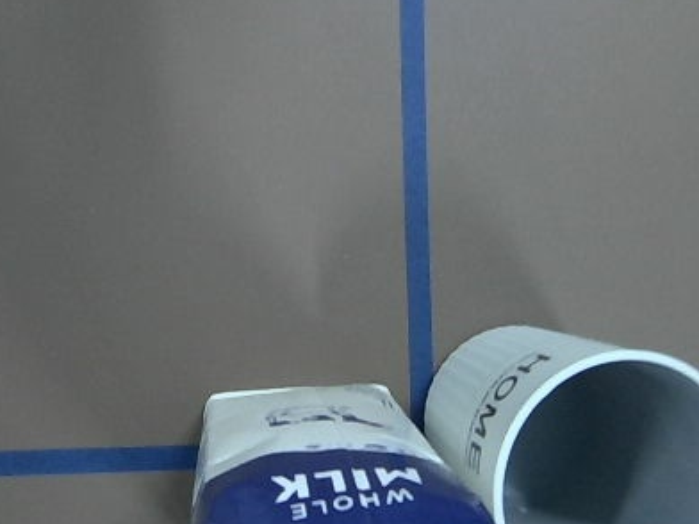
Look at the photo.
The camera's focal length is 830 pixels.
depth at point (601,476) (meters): 0.33
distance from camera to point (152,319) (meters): 0.33
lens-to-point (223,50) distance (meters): 0.33
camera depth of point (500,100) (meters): 0.34
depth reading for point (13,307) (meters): 0.32
